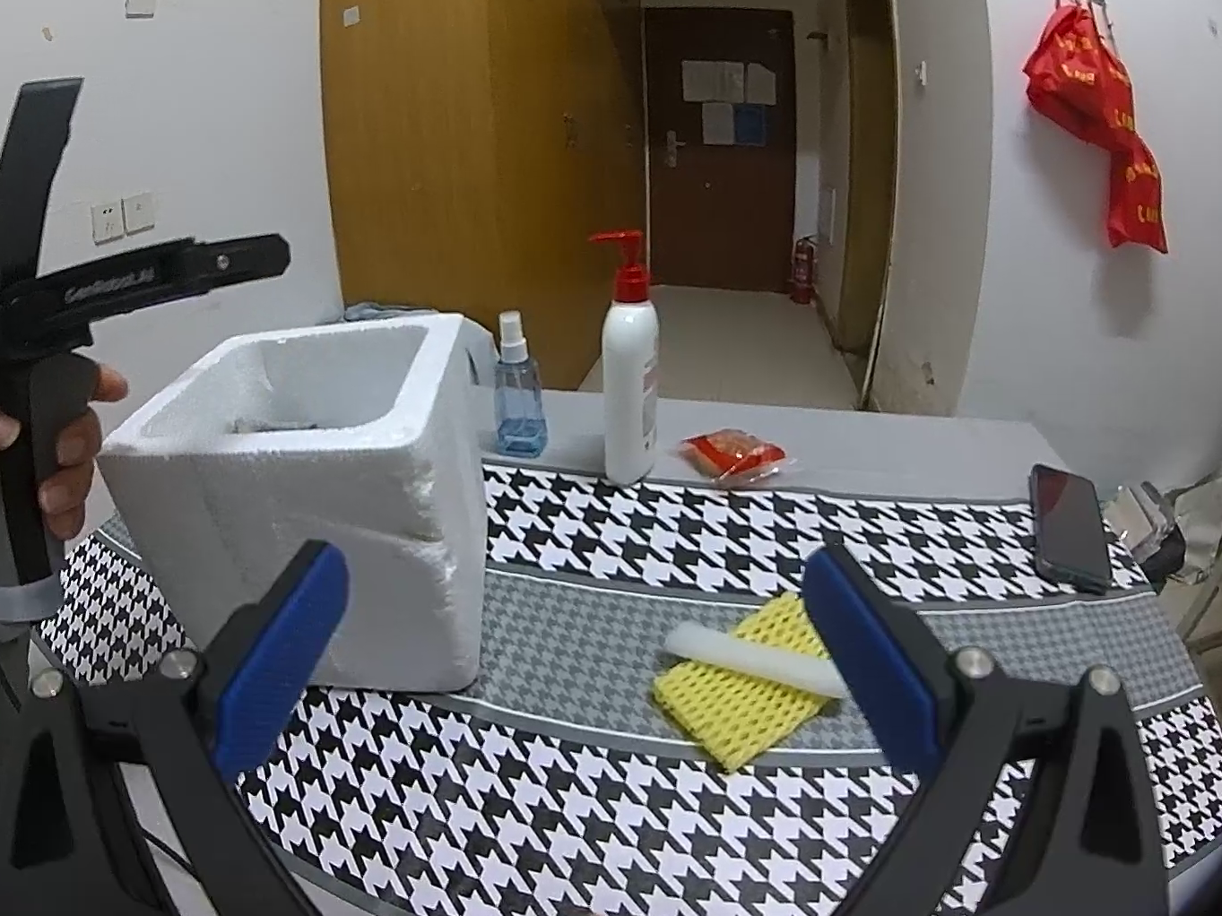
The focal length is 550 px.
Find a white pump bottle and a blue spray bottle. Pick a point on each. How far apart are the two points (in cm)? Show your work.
White pump bottle: at (632, 379), depth ≈ 41.0 cm
Blue spray bottle: at (520, 397), depth ≈ 48.2 cm
Gap across the image ≈ 9.2 cm
Depth gap = 48.2 - 41.0 = 7.2 cm
Distance = √(gap across the image² + depth gap²) = √(9.2² + 7.2²) = 11.7 cm
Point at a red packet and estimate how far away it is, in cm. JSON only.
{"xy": [735, 455], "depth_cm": 43.8}
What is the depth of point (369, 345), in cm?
34.4
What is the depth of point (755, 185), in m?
3.506
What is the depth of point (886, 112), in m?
2.088
